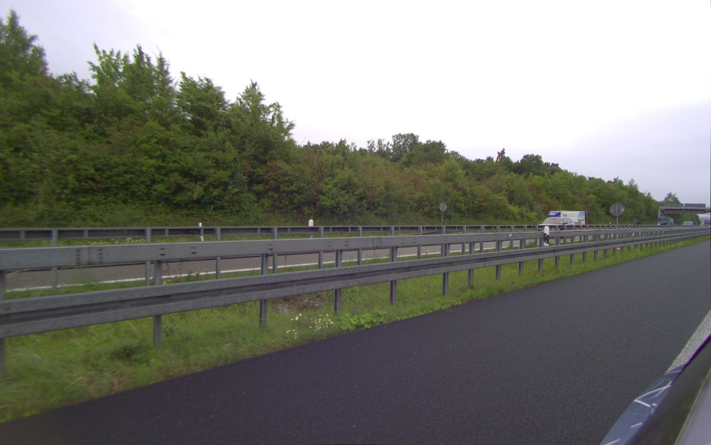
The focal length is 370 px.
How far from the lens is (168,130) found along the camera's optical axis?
69.7ft

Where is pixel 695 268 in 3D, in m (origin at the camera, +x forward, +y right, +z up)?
(11.70, 10.97, -1.52)

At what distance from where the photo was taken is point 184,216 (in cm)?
2046

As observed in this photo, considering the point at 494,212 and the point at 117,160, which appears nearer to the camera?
the point at 117,160

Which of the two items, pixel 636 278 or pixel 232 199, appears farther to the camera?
pixel 232 199

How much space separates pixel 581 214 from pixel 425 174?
51183 millimetres

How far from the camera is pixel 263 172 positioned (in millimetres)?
24426

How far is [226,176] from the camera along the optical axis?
71.0ft

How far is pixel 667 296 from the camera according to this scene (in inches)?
285

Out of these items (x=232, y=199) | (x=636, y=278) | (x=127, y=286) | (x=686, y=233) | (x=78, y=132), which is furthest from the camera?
(x=686, y=233)

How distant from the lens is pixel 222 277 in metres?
8.03

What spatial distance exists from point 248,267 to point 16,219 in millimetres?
12709

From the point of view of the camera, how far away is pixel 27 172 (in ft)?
52.7

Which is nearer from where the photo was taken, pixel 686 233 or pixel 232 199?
pixel 232 199

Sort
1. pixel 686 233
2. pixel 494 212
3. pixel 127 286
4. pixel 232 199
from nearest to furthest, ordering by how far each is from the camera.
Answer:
pixel 127 286, pixel 232 199, pixel 686 233, pixel 494 212

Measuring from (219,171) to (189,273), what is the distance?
13.8 m

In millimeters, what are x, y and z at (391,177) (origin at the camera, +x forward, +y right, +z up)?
(37232, 4131, 3956)

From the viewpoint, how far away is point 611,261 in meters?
13.1

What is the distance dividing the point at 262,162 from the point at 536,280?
68.3 feet

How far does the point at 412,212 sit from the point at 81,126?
2478 cm

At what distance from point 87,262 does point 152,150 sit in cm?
1820

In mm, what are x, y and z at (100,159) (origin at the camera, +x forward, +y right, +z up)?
(17587, -11950, 2712)

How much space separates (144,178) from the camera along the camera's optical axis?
1881 cm
